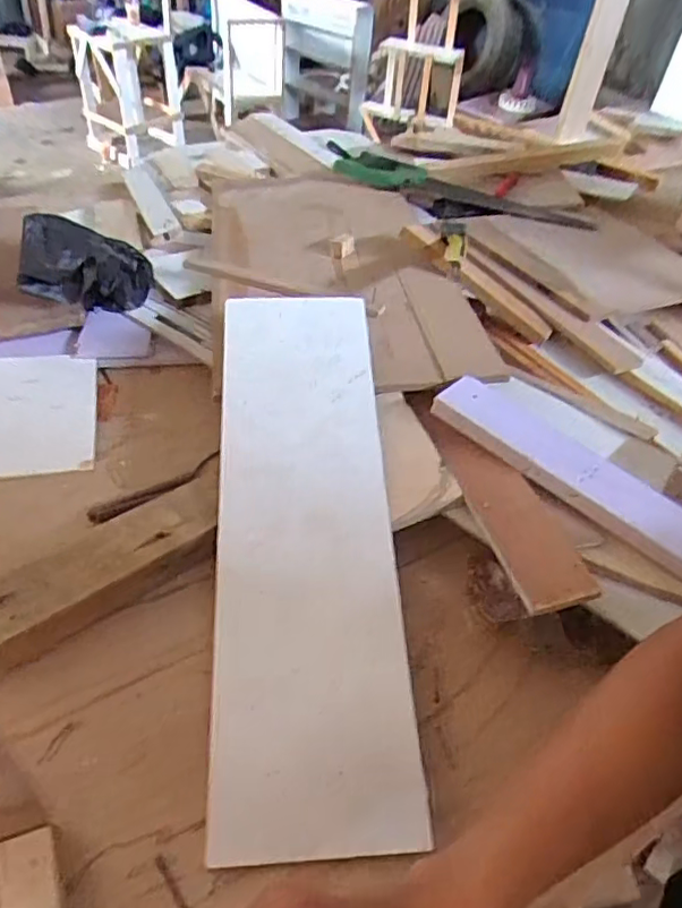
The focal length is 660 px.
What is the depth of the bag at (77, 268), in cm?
79.9
